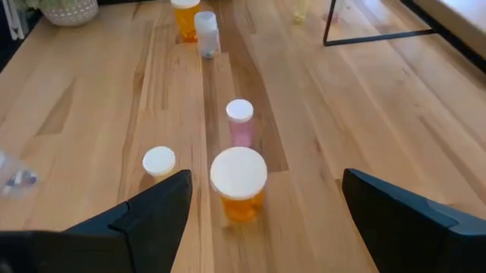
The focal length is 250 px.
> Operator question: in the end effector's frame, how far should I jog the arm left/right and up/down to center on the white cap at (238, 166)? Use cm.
Left 1.7 centimetres, down 3.4 centimetres.
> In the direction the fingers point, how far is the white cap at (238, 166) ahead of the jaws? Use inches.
About 3.1 inches.
